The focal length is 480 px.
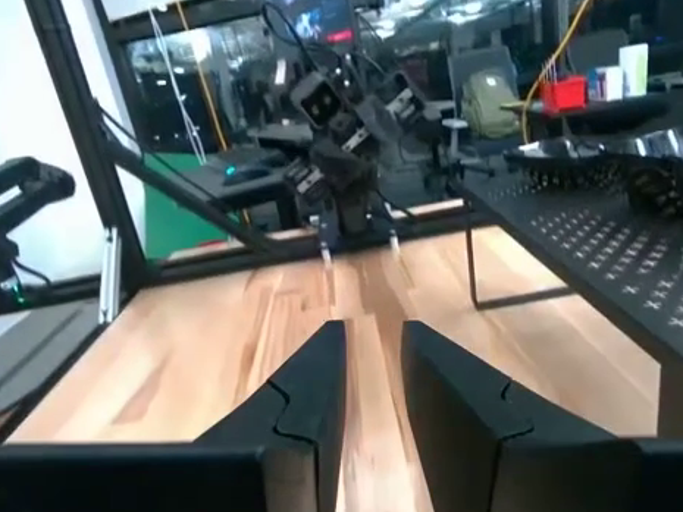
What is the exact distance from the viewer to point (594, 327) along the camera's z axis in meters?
0.435

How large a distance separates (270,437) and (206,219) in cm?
73.0

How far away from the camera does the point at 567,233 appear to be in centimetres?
29.8

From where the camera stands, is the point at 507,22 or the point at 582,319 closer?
the point at 582,319

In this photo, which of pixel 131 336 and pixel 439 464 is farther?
pixel 131 336

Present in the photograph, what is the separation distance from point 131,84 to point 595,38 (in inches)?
118.88

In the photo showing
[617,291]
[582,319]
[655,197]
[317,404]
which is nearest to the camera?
[317,404]

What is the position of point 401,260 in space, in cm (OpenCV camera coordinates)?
(8.5, 0.6, 67.5)

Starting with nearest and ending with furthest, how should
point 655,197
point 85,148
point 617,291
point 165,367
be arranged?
point 617,291
point 655,197
point 165,367
point 85,148

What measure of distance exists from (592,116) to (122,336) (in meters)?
2.243

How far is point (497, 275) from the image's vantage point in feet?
1.896

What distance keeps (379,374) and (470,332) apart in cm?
10.5

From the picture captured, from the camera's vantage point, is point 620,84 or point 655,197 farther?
point 620,84

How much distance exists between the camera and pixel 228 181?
1185 millimetres

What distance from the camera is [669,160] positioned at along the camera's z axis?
0.905 ft

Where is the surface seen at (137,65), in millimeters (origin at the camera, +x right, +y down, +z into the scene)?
(-1481, -1384, 3405)

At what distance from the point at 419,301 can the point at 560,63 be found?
225.5 centimetres

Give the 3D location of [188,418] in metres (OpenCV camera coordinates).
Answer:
(-0.135, 0.144, 0.415)

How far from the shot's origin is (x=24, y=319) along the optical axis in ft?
2.448

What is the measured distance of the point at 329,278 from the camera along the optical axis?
2.186 feet

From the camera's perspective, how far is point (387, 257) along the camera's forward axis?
0.699 metres

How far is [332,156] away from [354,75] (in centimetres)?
10.6

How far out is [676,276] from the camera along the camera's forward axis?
223mm
